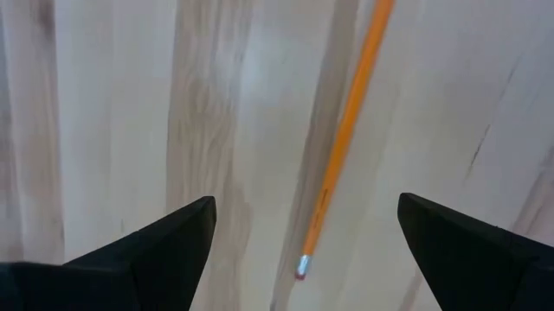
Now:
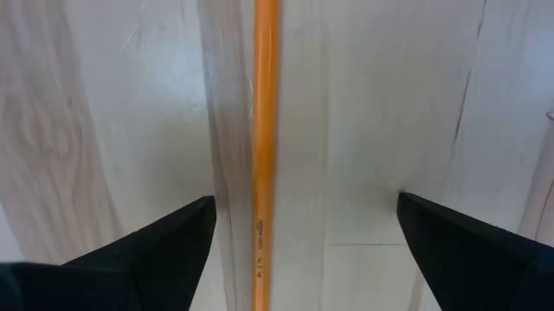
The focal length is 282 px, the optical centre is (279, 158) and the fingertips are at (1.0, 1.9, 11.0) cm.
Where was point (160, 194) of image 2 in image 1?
[266, 154]
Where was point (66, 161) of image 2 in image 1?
[214, 125]
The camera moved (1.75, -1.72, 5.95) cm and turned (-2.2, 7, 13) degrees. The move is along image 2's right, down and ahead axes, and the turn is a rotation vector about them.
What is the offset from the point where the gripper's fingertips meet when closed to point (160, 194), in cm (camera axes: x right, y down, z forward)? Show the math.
Match in image 1: (266, 154)
Lens distortion: small
Without the rotation = (266, 154) rotated by (2.2, -7, -13) degrees = (230, 150)
Parallax in x = 230 - 160 = 70 px
Pixels from centre = 230 - 279 = -49 px
Depth = (focal length * move right - pixels from centre * move ahead) / parallax = (282 * 1.75 - (-49) * 5.95) / 70 = (493.5 - (-291.55)) / 70 = 785.05 / 70 = 11.2 cm
Right of the camera = (x - centre x) * depth / focal length = (160 - 279) * 11.2 / 282 = -4.7 cm
Down from the camera = (y - centre y) * depth / focal length = (194 - 158) * 11.2 / 282 = 1.4 cm
Offset = (right, down, depth) - fingertips = (-4.7, 1.4, 11.2) - (1.0, 1.9, 11.0) = (-5.7, -0.5, 0.2) cm
If I closed now, would that point be between the fingertips? no
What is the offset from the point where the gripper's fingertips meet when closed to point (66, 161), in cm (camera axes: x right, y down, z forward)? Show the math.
Match in image 1: (214, 125)
Lens distortion: small
Without the rotation = (214, 125) rotated by (2.2, -7, -13) degrees = (169, 133)
Parallax in x = 169 - 66 = 103 px
Pixels from centre = 169 - 279 = -110 px
Depth = (focal length * move right - pixels from centre * move ahead) / parallax = (282 * 1.75 - (-110) * 5.95) / 103 = (493.5 - (-654.5)) / 103 = 1148 / 103 = 11.1 cm
Right of the camera = (x - centre x) * depth / focal length = (66 - 279) * 11.1 / 282 = -8.4 cm
Down from the camera = (y - centre y) * depth / focal length = (161 - 158) * 11.1 / 282 = 0.1 cm
Offset = (right, down, depth) - fingertips = (-8.4, 0.1, 11.1) - (1.0, 1.9, 11.0) = (-9.4, -1.8, 0.1) cm
If I closed now, would that point be between the fingertips? no
